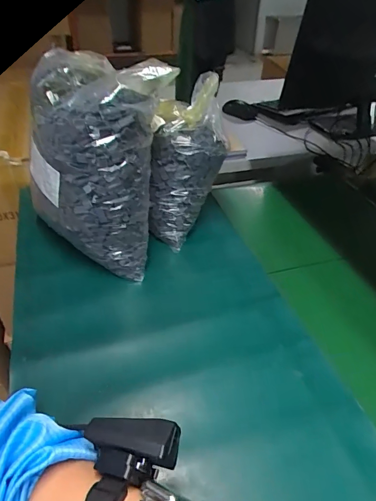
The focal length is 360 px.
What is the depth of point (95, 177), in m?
0.44
